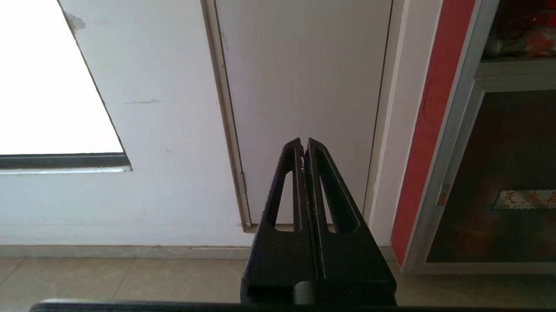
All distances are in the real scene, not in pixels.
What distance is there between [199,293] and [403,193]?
987 mm

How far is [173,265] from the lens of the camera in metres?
1.42

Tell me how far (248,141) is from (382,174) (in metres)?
0.52

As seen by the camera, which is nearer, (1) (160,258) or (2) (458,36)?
(2) (458,36)

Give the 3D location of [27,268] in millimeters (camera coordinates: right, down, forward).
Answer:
(-1366, 597, 1535)

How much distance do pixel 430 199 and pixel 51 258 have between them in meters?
1.91

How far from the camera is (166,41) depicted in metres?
0.86

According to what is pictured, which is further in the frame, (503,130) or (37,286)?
(37,286)

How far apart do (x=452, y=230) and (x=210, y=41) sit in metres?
1.02

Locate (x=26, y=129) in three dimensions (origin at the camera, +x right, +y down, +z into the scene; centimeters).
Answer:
(-107.7, -12.5, 120.5)

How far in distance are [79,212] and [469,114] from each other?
1.63 m

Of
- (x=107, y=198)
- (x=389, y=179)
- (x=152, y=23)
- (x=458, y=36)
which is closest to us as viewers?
(x=458, y=36)

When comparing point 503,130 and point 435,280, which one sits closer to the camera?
point 503,130

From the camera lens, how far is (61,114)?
1145mm

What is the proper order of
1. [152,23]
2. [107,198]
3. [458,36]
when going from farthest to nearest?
[107,198] > [152,23] > [458,36]

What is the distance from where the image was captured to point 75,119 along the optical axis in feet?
3.78

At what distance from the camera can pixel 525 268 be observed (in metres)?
1.05

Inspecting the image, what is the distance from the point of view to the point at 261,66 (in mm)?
916

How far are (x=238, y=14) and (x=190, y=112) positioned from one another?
0.36 meters

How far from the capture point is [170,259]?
4.750 feet

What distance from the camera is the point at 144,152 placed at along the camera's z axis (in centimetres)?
111.0

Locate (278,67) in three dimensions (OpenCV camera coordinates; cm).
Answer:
(0.3, -29.6, 91.4)

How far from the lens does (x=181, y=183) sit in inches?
46.55
